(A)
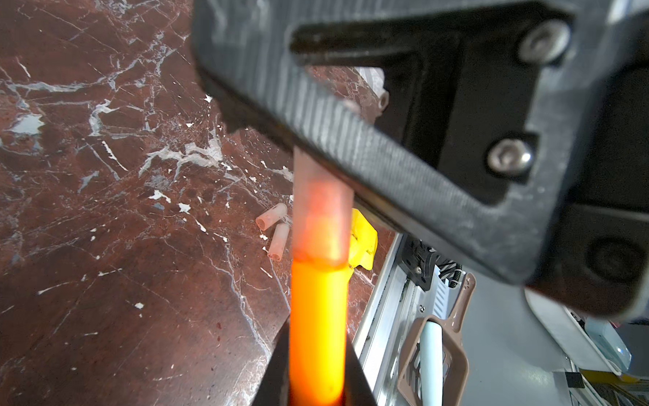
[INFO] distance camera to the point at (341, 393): 6.8 cm
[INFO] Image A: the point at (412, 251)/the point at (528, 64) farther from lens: the point at (412, 251)
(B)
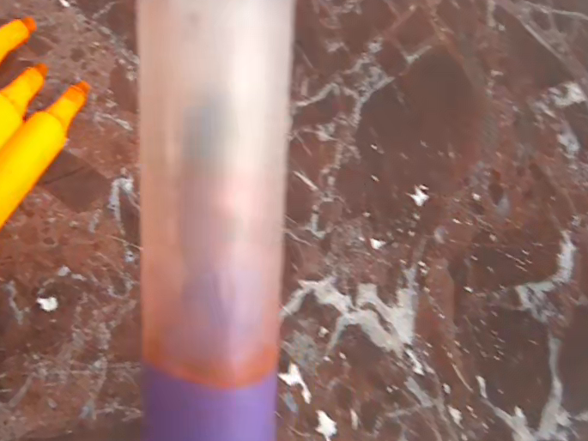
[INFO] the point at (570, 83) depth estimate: 50.7 cm
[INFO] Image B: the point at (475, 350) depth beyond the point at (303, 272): 5.5 cm
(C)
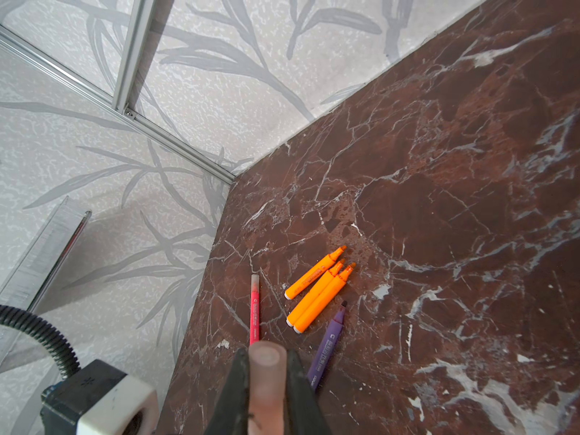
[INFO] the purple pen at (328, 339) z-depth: 30.6 cm
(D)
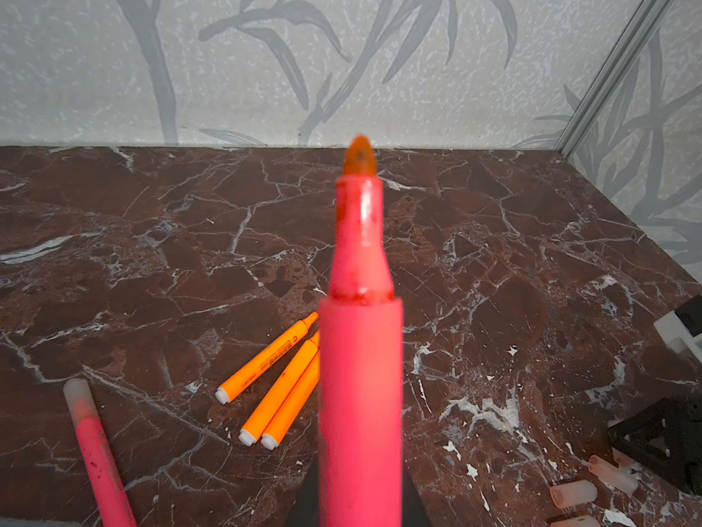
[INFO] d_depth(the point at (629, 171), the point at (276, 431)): 41.6 cm
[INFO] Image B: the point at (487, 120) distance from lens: 41.2 cm
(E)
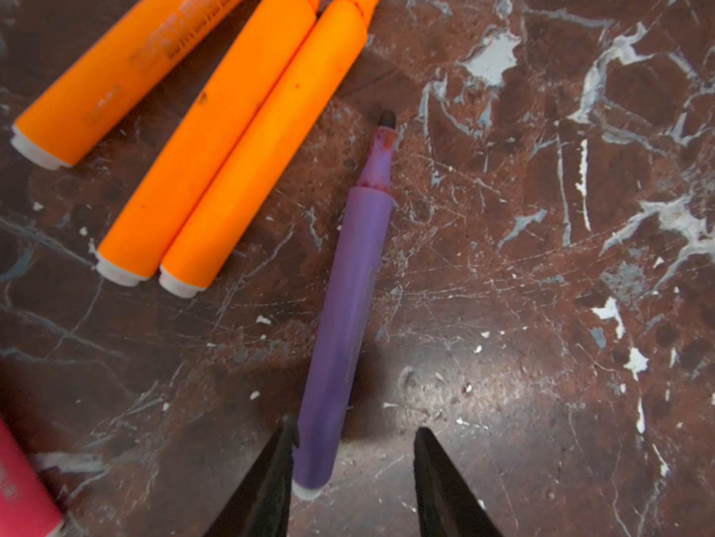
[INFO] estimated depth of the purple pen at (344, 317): 10.2 cm
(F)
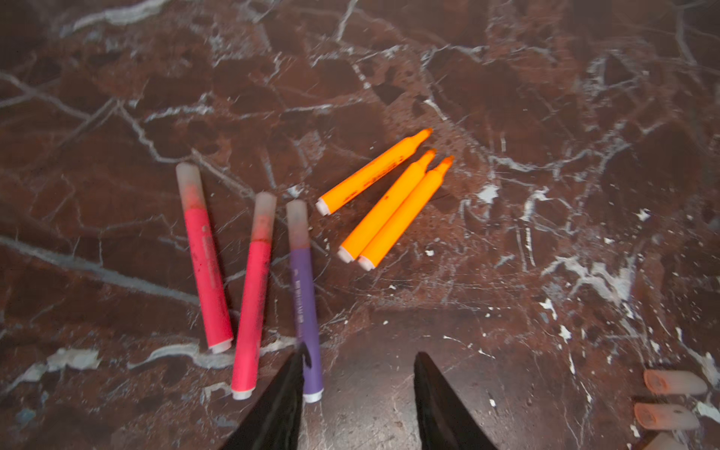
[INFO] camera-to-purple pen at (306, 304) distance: 18.2 cm
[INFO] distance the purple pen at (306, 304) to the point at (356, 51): 22.9 cm
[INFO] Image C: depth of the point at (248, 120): 66.2 cm
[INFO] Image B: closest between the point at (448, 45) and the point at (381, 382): the point at (381, 382)
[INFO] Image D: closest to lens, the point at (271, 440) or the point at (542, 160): the point at (271, 440)
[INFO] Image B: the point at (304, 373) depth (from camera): 25.2 cm
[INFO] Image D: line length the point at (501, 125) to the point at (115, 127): 69.0 cm
